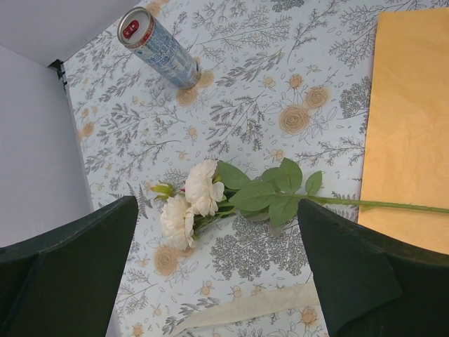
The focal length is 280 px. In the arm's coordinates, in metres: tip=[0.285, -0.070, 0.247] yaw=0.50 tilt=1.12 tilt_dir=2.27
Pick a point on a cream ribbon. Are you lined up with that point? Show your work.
Cream ribbon: pixel (302, 295)
Where the gripper would land if lowered straight down: (280, 218)
Gap right in the image: about 0.017 m
Gap up in the image: about -0.092 m
Image right, in the arm's axes = (cos(yaw), sin(yaw)) = (cos(0.50), sin(0.50)) = (0.878, 0.479)
Image up, in the arm's axes = (-sin(yaw), cos(yaw)) = (-0.479, 0.878)
Move = gap right * image right + gap up * image up = 0.017 * (0.878, 0.479) + (-0.092) * (-0.479, 0.878) = (0.059, -0.073) m
Goal = tip + move = (0.285, -0.070) + (0.059, -0.073) = (0.344, -0.143) m
Distance to move = sqrt(0.059^2 + (-0.073)^2) = 0.094 m
Lined up (within 0.02 m)? 0.094 >= 0.02, so no
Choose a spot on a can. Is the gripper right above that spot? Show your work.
Can: pixel (141, 33)
Where the gripper would land if lowered straight down: (280, 218)
Gap right in the image: about -0.141 m
Gap up in the image: about 0.218 m
Image right, in the arm's axes = (cos(yaw), sin(yaw)) = (cos(0.50), sin(0.50)) = (0.878, 0.479)
Image up, in the arm's axes = (-sin(yaw), cos(yaw)) = (-0.479, 0.878)
Move = gap right * image right + gap up * image up = -0.141 * (0.878, 0.479) + 0.218 * (-0.479, 0.878) = (-0.228, 0.124) m
Goal = tip + move = (0.285, -0.070) + (-0.228, 0.124) = (0.057, 0.054) m
Distance to move = sqrt((-0.228)^2 + 0.124^2) = 0.260 m
Lined up (within 0.02 m)? 0.260 >= 0.02, so no
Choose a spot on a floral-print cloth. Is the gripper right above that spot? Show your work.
Floral-print cloth: pixel (283, 89)
Where the gripper would land if lowered straight down: (280, 218)
Gap right in the image: about 0.005 m
Gap up in the image: about 0.181 m
Image right, in the arm's axes = (cos(yaw), sin(yaw)) = (cos(0.50), sin(0.50)) = (0.878, 0.479)
Image up, in the arm's axes = (-sin(yaw), cos(yaw)) = (-0.479, 0.878)
Move = gap right * image right + gap up * image up = 0.005 * (0.878, 0.479) + 0.181 * (-0.479, 0.878) = (-0.082, 0.161) m
Goal = tip + move = (0.285, -0.070) + (-0.082, 0.161) = (0.203, 0.091) m
Distance to move = sqrt((-0.082)^2 + 0.161^2) = 0.181 m
Lined up (within 0.02 m)? 0.181 >= 0.02, so no
